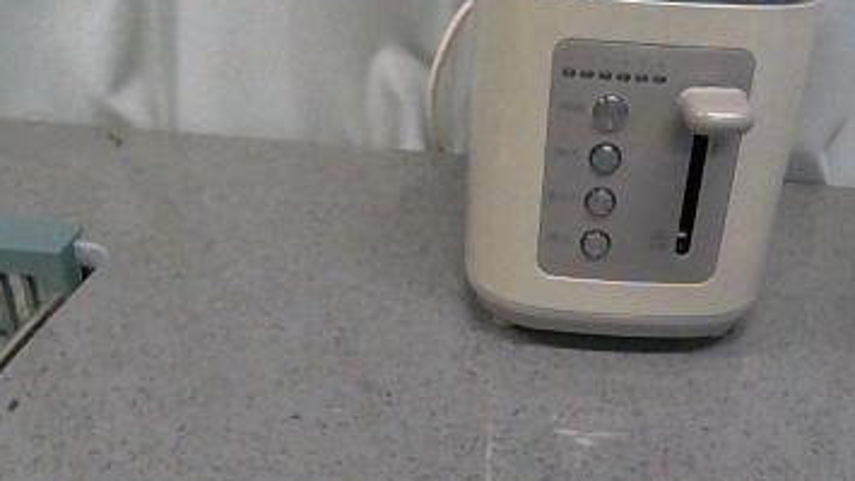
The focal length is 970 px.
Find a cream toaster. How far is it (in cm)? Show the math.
Location: (641, 20)
Edges: (473, 101), (790, 126)
Size in pixels = √((790 - 473)² + (126 - 101)²) = 318 px
Actual size ≈ 14.3 cm
Depth = focal length × actual size / size in pixels = 970 × 14.3 / 318 = 43.6 cm
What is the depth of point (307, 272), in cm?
55.2
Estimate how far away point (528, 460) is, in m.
0.419
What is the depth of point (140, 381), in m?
0.453
